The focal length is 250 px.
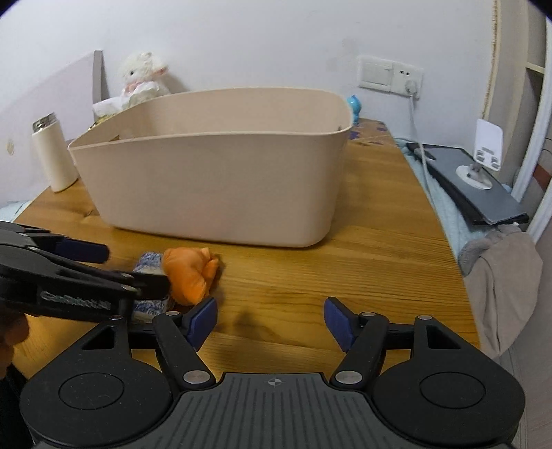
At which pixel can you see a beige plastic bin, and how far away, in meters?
(214, 172), 0.185 meters

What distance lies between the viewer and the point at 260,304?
0.664 ft

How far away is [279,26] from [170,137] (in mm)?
560

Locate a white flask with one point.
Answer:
[55, 155]

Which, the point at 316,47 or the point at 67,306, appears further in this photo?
the point at 316,47

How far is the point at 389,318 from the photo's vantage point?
187mm

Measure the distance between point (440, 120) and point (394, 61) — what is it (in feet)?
0.695

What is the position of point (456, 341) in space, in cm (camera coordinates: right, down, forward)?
(6.1, 3.3, 6.4)

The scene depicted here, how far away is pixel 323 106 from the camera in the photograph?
0.977 ft

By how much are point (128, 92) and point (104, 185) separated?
517mm

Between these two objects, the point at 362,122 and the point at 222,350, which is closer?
the point at 222,350

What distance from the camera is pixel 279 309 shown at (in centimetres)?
19.9

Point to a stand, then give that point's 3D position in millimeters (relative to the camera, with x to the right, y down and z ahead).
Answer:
(475, 182), at (449, -130, 426)

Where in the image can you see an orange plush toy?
[189, 272]

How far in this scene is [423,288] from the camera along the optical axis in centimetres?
20.6

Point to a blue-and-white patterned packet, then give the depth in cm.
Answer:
(148, 262), 20.6 cm

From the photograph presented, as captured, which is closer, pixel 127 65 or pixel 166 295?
pixel 166 295

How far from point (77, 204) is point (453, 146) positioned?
0.918m

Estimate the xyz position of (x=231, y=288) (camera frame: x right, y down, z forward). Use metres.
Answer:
(-0.034, 0.040, 0.215)

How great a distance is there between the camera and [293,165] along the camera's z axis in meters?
0.172

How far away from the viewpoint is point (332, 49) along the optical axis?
49.6cm

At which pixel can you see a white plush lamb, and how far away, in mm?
[143, 74], 505 mm

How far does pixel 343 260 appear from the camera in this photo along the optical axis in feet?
0.771
